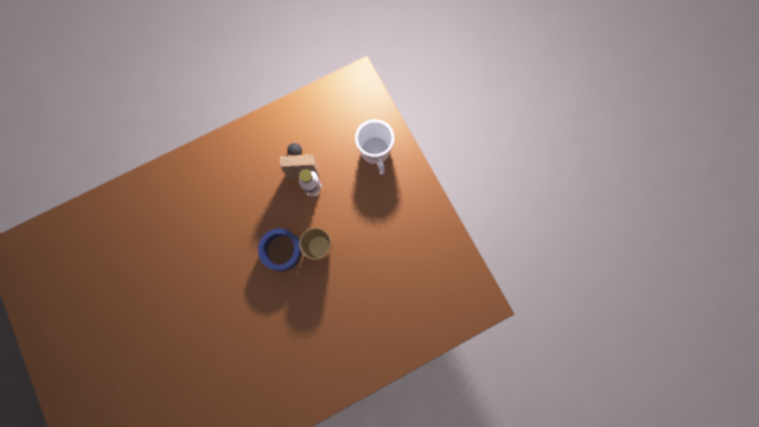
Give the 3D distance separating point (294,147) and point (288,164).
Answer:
8.8 cm
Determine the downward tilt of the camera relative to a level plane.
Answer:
79 deg
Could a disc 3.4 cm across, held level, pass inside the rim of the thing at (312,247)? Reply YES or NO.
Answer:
YES
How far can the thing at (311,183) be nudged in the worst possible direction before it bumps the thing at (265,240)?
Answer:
10.6 cm
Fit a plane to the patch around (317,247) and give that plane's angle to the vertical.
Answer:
89 deg
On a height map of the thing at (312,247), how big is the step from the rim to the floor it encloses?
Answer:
7.0 cm
